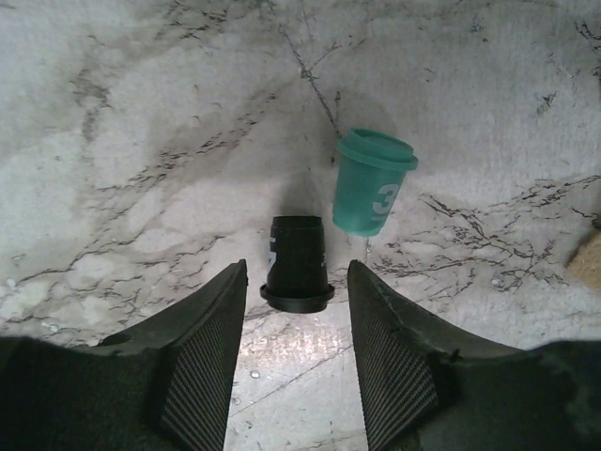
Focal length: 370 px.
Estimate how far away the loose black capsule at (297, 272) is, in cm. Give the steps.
Physical size ≈ 4.4 cm
Edges: (297, 216), (297, 313)
Size in pixels = 313 - 216 = 97 px
Depth = focal length * physical size / size in pixels = 370 * 4.4 / 97 = 16.8 cm
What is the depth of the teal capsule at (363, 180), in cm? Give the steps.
Physical size ≈ 2.9 cm
Edges: (338, 166), (395, 198)
Size in pixels = sqrt((395 - 338)^2 + (198 - 166)^2) = 65 px
Depth = focal length * physical size / size in pixels = 370 * 2.9 / 65 = 16.5 cm
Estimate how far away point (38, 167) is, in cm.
18.5
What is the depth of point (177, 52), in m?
0.171
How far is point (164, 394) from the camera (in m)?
0.061
